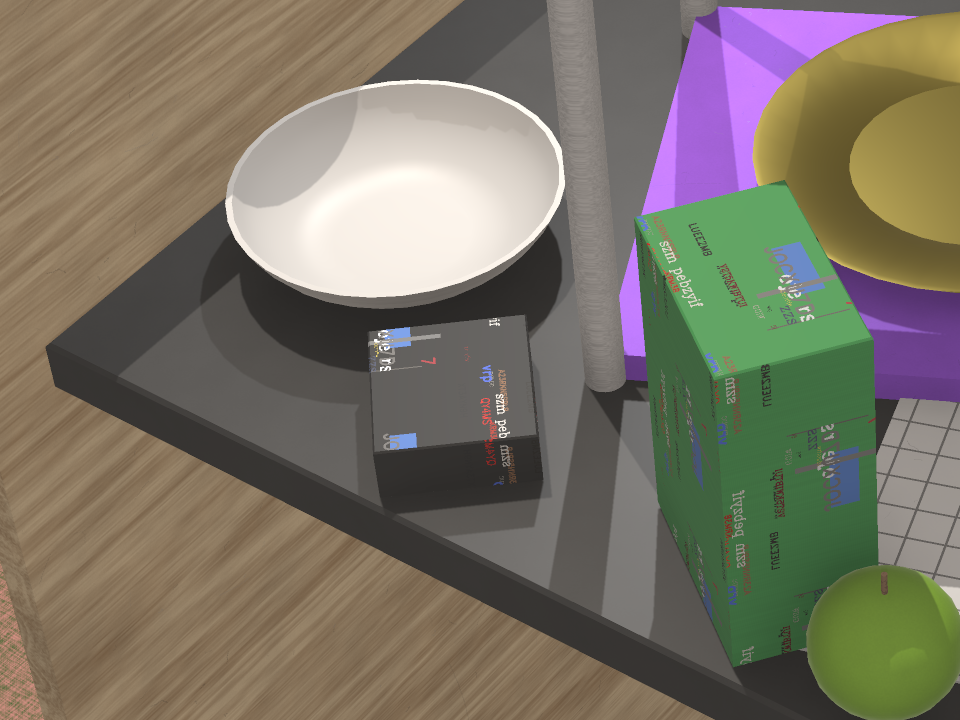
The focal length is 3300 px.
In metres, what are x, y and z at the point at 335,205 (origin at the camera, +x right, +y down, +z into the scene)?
(-0.068, -0.073, 1.551)

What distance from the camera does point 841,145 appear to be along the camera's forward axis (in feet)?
4.991

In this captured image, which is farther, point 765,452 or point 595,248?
point 595,248

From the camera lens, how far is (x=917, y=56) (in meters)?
1.558

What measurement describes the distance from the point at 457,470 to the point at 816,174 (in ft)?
0.765

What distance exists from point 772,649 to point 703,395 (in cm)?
13.2

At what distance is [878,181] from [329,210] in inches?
10.11

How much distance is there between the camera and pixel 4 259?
153.0 cm

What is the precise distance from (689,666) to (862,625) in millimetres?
95

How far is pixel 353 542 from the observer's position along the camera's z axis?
1864 mm

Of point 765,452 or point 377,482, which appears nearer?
point 765,452

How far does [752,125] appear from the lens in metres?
1.548

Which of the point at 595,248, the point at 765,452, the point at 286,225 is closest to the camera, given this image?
the point at 765,452

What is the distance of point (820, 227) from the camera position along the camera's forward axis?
4.820ft

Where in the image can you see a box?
[757, 412]

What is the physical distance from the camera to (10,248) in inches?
60.24

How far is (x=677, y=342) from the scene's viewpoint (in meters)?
1.259

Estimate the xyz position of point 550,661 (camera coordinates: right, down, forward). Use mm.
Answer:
(45, 193, 2106)
